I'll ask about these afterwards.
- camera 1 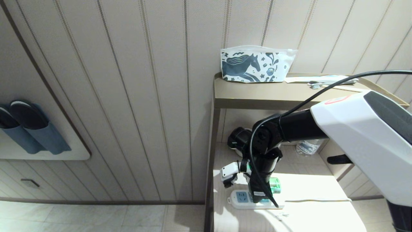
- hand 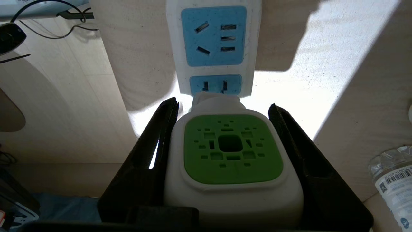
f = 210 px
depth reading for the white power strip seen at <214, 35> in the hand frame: 0.121m
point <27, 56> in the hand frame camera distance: 1.098m
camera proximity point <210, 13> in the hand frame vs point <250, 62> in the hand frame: point <210, 13> in the hand frame
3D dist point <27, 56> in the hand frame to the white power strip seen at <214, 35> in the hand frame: 1.394m
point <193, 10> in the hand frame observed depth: 0.111m
